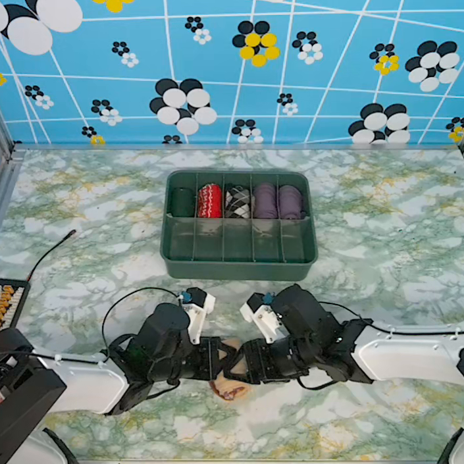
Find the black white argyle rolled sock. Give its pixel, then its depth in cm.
(237, 197), 104.4 cm
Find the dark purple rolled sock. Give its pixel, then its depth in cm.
(289, 196), 104.6 cm
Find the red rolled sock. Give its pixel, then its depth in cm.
(210, 196), 104.9 cm
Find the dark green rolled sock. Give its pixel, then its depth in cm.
(183, 200), 105.0 cm
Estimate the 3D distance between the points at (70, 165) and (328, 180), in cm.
63.0
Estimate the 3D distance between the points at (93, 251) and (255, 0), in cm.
61.8
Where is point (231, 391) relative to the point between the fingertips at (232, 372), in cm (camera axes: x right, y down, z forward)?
-0.4, 2.2, -2.7
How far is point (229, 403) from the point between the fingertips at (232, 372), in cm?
5.0
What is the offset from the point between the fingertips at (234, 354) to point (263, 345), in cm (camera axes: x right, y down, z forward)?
4.3, -4.1, -7.7
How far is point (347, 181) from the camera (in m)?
1.157
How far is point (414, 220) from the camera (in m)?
1.087
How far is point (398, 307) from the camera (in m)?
0.949
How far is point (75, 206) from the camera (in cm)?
111.1
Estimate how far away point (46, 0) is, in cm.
95.7
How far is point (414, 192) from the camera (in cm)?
113.5
